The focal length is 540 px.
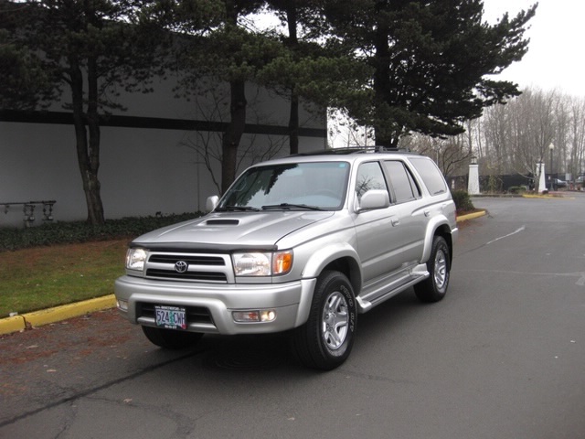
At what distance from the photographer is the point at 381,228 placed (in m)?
5.75

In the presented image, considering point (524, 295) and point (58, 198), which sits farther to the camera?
point (58, 198)

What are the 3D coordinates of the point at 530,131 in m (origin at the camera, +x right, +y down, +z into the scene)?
(24.84, -9.20, 55.84)

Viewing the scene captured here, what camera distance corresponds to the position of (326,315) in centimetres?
474

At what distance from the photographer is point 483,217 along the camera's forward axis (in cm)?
2144

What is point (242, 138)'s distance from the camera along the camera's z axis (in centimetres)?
1855

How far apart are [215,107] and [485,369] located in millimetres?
14029

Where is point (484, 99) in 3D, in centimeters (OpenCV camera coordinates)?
(746, -466, 2077)

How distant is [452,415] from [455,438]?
1.10 ft

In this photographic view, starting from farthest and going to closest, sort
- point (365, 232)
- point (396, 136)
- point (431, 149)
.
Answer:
point (431, 149)
point (396, 136)
point (365, 232)

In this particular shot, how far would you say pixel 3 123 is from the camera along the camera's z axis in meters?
13.5

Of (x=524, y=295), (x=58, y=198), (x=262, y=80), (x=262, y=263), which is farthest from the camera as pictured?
(x=58, y=198)

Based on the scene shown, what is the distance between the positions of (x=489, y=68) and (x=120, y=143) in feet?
39.4

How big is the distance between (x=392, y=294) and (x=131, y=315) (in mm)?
2763

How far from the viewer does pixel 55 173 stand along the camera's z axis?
14406 mm

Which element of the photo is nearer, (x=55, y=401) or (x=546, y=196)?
(x=55, y=401)

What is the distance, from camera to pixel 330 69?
11.9m

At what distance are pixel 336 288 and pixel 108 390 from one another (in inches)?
85.2

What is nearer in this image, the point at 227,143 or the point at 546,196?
the point at 227,143

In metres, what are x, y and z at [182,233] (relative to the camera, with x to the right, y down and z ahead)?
(-0.99, 0.13, 4.79)

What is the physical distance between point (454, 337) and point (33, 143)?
12275 millimetres

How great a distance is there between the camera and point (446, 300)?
24.5 ft

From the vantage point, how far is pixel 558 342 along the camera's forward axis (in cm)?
541
